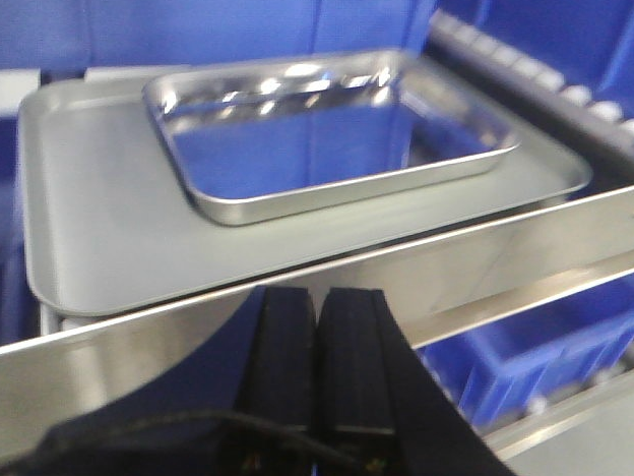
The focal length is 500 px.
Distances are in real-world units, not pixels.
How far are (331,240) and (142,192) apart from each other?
132 millimetres

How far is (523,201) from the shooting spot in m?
0.357

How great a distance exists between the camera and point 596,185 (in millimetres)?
406

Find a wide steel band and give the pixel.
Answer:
(502, 257)

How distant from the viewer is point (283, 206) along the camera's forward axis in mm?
289

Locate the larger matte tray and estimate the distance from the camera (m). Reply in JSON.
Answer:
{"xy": [106, 227], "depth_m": 0.305}

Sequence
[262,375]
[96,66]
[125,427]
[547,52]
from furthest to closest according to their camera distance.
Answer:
[547,52] > [96,66] > [262,375] > [125,427]

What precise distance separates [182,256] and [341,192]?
101 mm

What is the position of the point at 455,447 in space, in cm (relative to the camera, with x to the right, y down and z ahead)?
(1.8, 2.8, 6.9)

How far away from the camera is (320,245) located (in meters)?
0.305

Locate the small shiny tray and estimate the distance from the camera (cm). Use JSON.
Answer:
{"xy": [329, 125], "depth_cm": 42.3}

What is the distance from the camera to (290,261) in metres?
0.292

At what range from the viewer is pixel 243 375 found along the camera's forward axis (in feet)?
0.261

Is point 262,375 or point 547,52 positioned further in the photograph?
point 547,52

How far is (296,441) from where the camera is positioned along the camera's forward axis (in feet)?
0.233

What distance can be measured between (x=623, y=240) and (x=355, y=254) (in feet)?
0.797

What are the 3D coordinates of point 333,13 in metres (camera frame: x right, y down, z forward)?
(0.016, -0.211, 0.466)

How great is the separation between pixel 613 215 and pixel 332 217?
227 millimetres

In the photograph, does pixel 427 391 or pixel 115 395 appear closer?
pixel 427 391

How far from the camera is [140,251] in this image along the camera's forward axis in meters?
0.290
